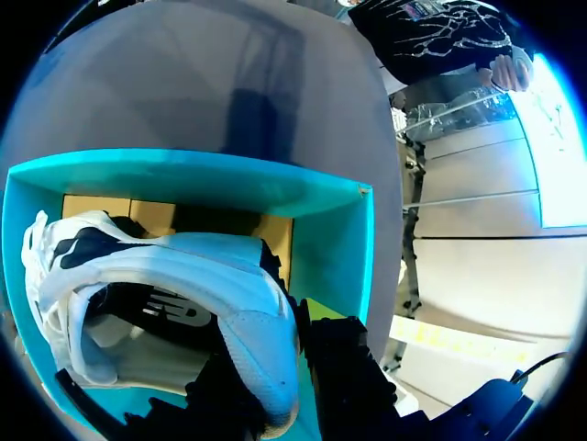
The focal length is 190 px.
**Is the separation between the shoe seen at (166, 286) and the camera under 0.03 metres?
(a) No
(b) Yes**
a

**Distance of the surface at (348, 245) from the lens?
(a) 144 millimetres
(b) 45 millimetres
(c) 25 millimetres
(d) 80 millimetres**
a

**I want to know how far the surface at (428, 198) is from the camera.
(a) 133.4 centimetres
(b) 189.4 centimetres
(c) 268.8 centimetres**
a

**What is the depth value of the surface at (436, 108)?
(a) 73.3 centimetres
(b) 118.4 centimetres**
b

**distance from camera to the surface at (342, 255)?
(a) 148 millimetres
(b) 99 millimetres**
a

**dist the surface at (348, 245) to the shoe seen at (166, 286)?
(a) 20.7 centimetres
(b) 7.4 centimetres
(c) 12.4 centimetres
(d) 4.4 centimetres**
c

